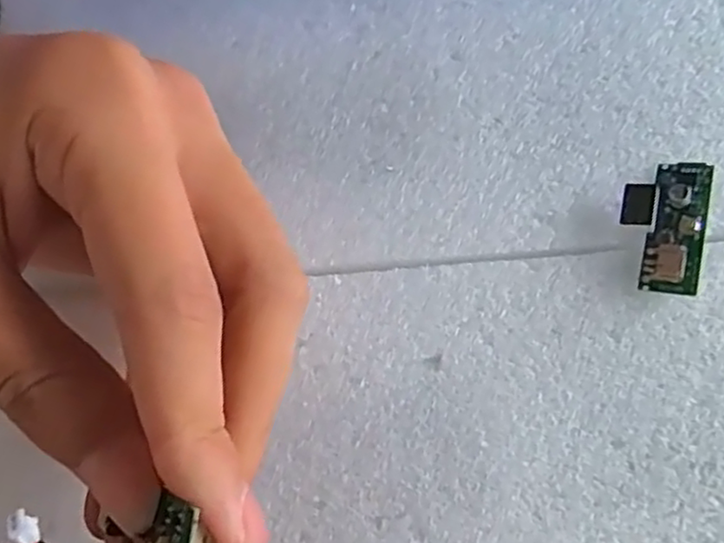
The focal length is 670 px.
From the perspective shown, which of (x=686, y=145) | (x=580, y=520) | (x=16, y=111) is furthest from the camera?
(x=686, y=145)

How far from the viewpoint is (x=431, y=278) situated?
179 millimetres

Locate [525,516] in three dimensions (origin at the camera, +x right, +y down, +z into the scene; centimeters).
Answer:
(4.0, 6.0, 16.4)

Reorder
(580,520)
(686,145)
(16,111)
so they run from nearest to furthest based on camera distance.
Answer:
1. (16,111)
2. (580,520)
3. (686,145)

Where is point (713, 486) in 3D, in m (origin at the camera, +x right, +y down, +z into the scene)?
(0.088, 0.053, 0.166)

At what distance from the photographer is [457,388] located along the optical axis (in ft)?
0.563

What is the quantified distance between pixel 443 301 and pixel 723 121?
0.323 feet

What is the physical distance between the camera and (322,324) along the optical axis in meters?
0.175

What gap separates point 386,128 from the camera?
192mm

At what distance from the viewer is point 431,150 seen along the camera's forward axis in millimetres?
189

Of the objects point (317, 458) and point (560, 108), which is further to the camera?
point (560, 108)

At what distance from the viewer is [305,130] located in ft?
0.630

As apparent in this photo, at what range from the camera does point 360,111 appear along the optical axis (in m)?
0.193

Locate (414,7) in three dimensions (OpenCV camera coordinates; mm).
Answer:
(16, -80, 203)

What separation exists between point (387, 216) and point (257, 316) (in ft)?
0.211

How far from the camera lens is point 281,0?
0.203 m

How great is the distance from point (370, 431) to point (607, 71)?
0.409 ft

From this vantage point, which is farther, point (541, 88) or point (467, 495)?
point (541, 88)

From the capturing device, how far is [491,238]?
182 mm

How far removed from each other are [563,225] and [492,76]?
0.049 meters

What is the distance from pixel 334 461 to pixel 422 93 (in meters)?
0.105

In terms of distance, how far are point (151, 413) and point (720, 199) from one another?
15.9 cm
